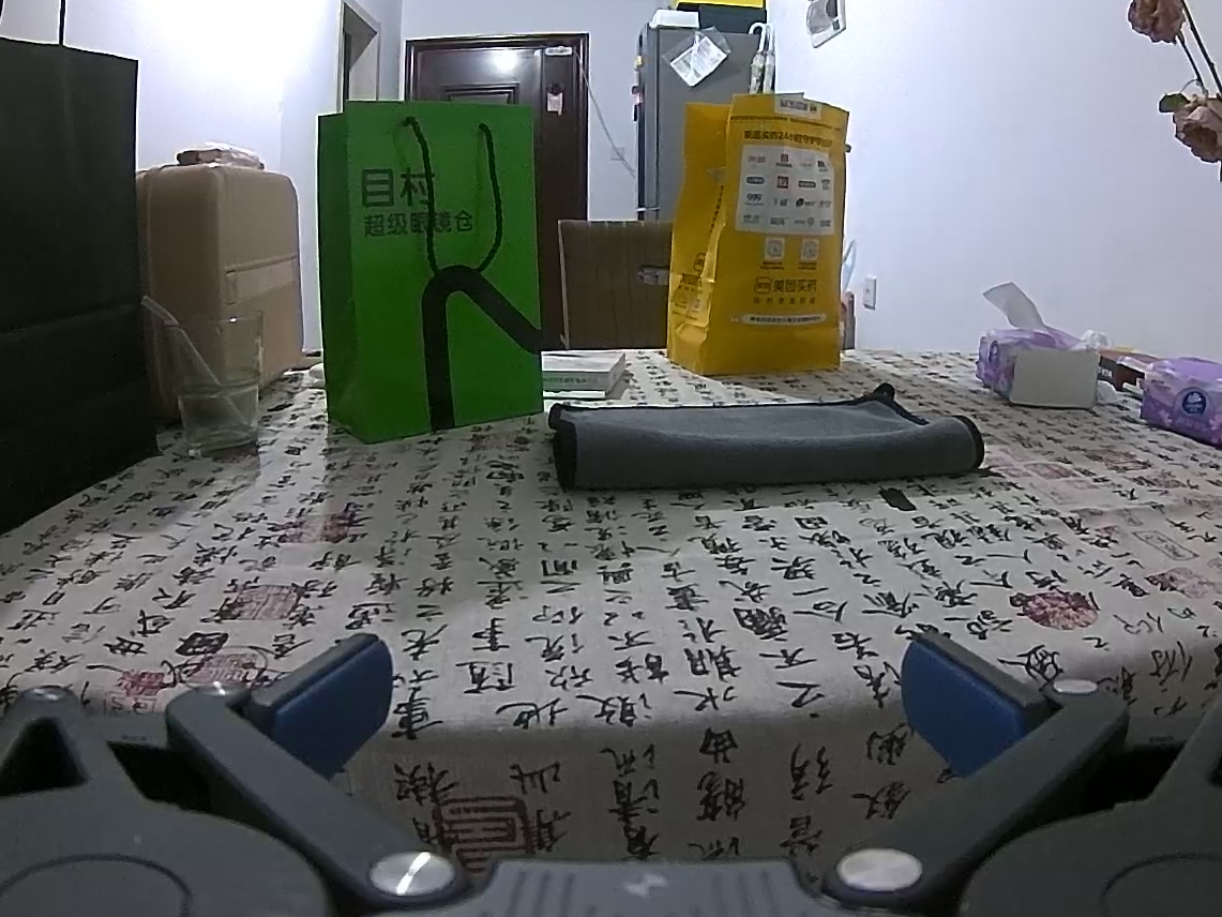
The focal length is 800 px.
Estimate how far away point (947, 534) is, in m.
0.431
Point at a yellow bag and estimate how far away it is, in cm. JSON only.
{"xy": [757, 235], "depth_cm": 82.2}
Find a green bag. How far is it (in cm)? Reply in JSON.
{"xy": [430, 259], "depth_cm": 60.6}
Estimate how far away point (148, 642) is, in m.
0.297
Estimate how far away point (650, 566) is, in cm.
39.6
